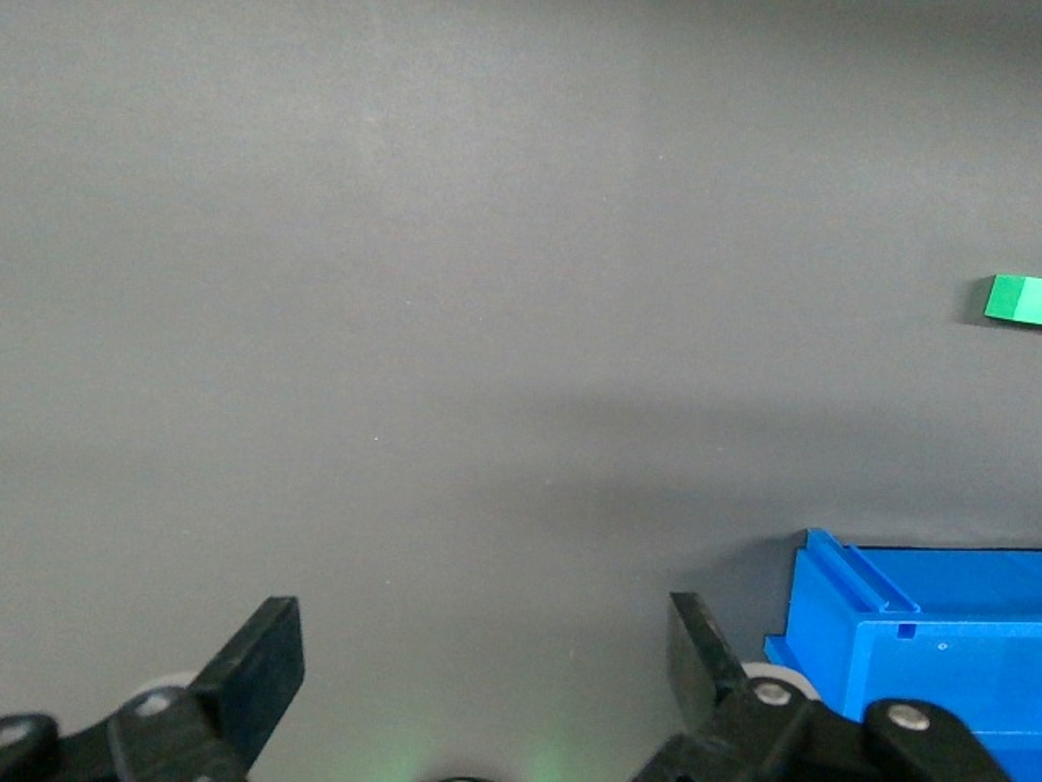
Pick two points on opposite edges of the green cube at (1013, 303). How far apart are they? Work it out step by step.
Real size: about 3.9 cm
Opposite edges: (1012, 322), (1017, 275)
Apparent size = sqrt((1017 - 1012)^2 + (322 - 275)^2) = 47 px
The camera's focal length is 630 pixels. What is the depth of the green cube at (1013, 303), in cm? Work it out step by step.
Depth = focal length * real size / apparent size = 630 * 3.9 / 47 = 52.3 cm
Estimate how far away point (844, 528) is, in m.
0.591
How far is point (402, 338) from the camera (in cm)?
54.6
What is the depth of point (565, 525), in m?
0.592
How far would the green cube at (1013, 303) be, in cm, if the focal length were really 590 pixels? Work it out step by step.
Depth = focal length * real size / apparent size = 590 * 3.9 / 47 = 49.0 cm
